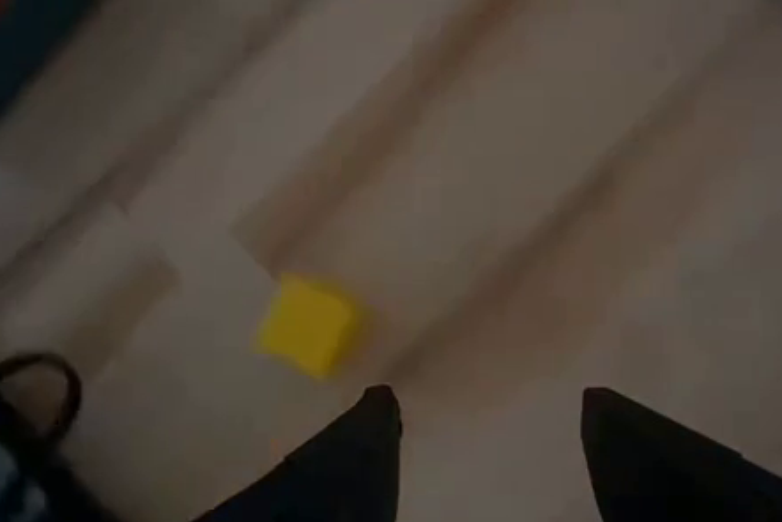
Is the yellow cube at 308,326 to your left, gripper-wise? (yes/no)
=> Yes
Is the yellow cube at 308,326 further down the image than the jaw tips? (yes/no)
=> No
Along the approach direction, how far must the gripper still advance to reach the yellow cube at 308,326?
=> 10.7 centimetres
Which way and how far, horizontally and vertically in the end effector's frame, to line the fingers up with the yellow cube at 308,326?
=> Left 6.3 centimetres and down 2.5 centimetres
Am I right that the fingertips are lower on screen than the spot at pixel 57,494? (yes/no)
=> No
